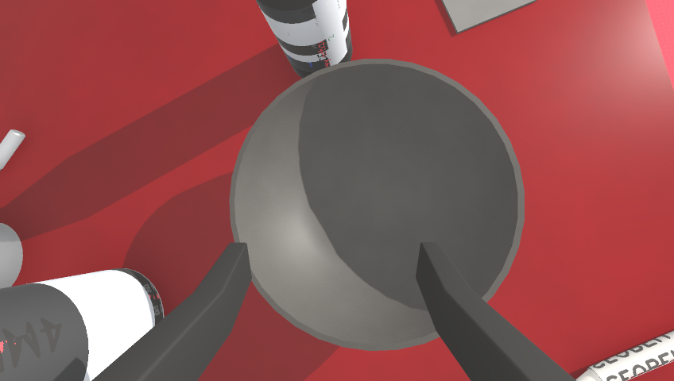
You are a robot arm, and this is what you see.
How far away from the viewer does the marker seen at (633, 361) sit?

About 15.9 centimetres

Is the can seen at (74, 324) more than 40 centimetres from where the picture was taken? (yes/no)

No

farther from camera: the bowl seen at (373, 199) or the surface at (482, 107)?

The bowl seen at (373, 199)

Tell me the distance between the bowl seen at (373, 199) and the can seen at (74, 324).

About 17.8 centimetres

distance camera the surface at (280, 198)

About 18.6 centimetres

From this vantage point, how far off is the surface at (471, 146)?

About 16.1 centimetres

